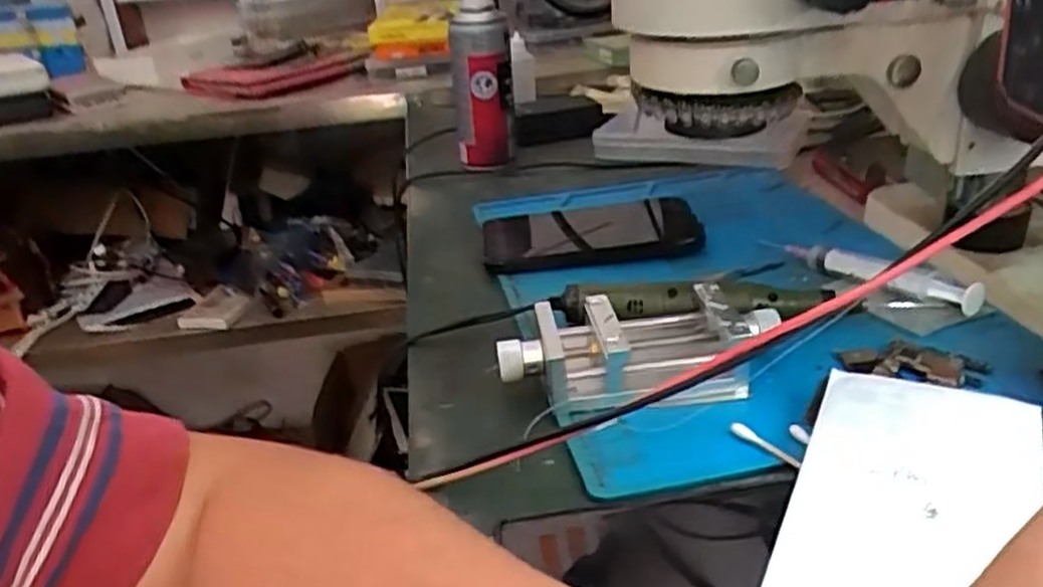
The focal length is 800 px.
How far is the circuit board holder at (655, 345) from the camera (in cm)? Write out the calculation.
Endpoints: (496, 357), (781, 321)
Physical span ≈ 14.3 cm
Span in the image = √((781 − 496)² + (357 − 321)²) = 287 px
Depth = focal length × physical span / span in the image = 800 × 14.3 / 287 = 39.9 cm
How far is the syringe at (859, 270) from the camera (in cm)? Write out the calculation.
Endpoints: (760, 241), (986, 297)
Physical span ≈ 13.7 cm
Span in the image = √((986 − 760)² + (297 − 241)²) = 233 px
Depth = focal length × physical span / span in the image = 800 × 13.7 / 233 = 47.0 cm
